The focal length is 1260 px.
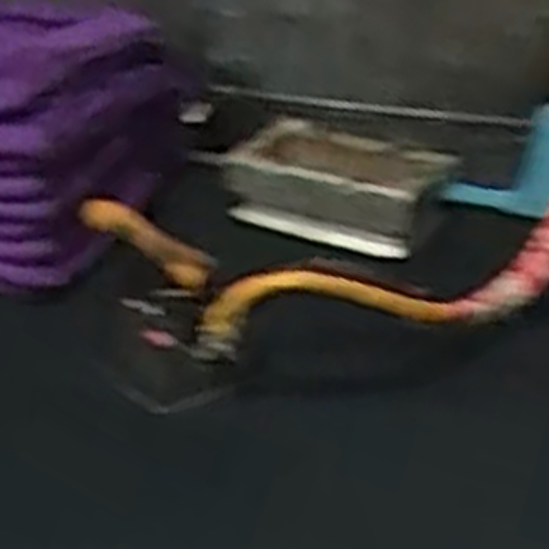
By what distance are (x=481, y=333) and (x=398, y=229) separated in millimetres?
168

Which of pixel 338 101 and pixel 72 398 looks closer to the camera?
pixel 72 398

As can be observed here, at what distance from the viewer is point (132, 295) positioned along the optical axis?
109.5 cm

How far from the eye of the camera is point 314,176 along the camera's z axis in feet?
4.265

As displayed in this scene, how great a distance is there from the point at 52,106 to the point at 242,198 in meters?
0.251

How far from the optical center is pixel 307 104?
1757 mm

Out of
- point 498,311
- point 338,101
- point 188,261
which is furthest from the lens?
point 338,101

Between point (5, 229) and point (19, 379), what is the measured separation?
0.457 ft

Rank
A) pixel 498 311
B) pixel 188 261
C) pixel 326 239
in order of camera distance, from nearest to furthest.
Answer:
pixel 188 261
pixel 498 311
pixel 326 239

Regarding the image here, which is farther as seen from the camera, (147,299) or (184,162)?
(184,162)

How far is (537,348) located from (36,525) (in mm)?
487

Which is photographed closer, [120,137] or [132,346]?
[132,346]

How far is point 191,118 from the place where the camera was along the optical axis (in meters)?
1.795

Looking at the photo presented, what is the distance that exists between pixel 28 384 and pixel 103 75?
0.995 ft

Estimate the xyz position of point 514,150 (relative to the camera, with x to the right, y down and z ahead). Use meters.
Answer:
(0.305, -0.156, 1.665)

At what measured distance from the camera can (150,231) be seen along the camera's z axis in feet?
3.501

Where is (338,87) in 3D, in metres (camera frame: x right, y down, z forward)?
(0.086, -0.255, 1.778)

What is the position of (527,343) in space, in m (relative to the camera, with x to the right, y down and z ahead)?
(0.225, 0.062, 1.145)

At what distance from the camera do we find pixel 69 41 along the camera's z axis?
3.938 ft

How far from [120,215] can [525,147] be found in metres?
0.723

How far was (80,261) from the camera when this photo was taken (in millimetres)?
1121

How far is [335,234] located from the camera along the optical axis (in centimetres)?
131.2

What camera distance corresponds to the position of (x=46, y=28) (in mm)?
1225
